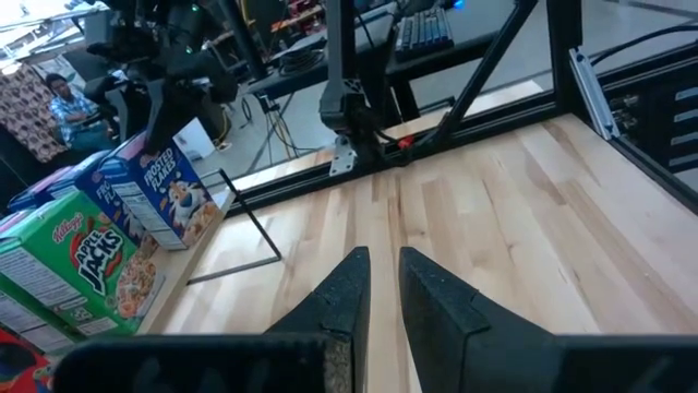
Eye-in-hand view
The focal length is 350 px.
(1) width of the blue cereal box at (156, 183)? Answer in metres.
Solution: 0.087 metres
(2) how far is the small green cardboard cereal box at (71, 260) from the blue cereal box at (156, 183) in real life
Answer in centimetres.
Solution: 12.2 centimetres
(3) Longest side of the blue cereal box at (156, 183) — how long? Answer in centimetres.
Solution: 13.0 centimetres
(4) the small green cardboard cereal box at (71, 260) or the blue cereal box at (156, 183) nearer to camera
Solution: the small green cardboard cereal box
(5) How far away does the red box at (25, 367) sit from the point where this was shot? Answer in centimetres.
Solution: 32.9 centimetres
